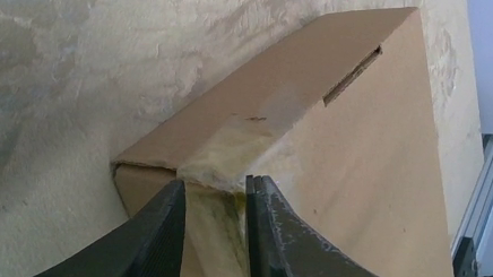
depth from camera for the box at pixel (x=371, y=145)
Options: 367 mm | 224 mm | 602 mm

224 mm

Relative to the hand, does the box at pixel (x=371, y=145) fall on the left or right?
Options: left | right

right

